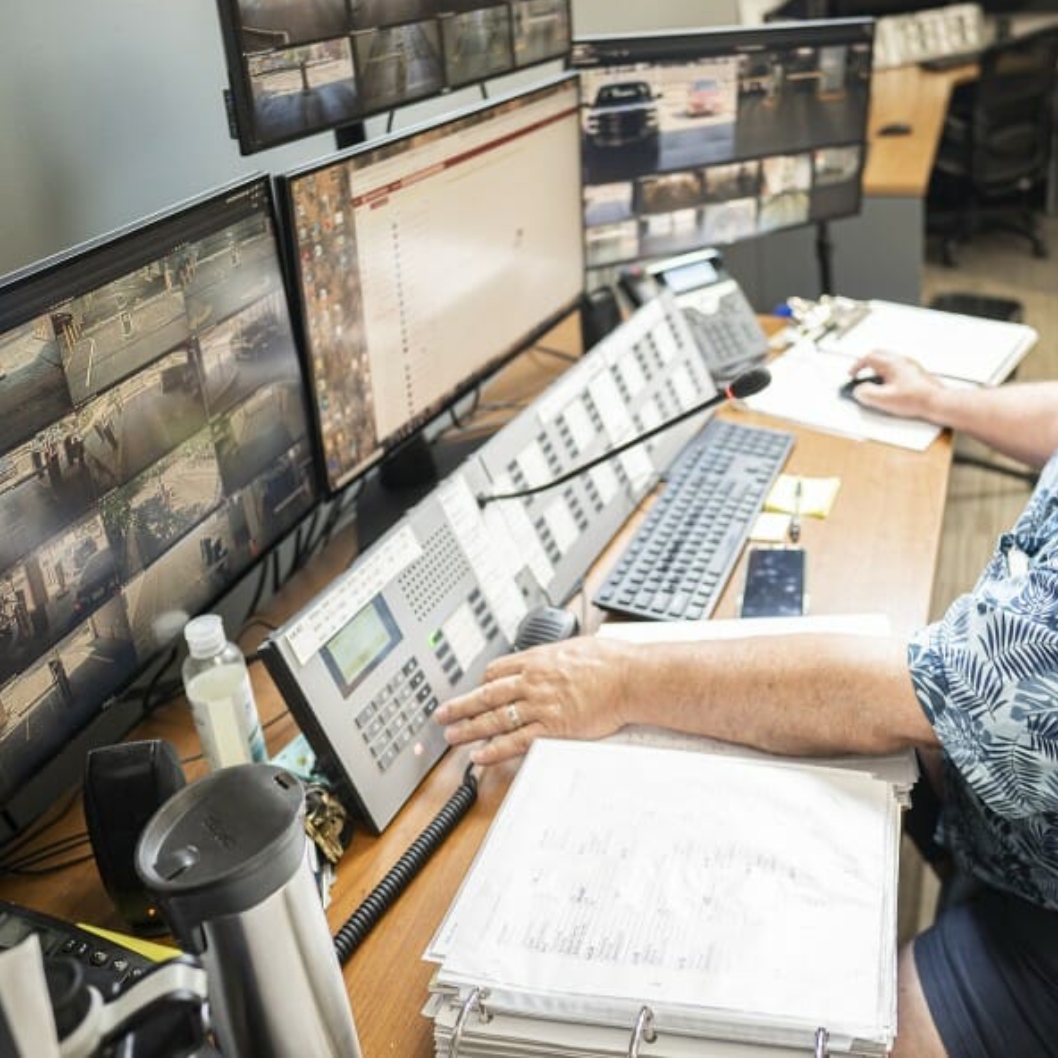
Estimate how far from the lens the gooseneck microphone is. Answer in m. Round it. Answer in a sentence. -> The gooseneck microphone sits about 1.3 m away.
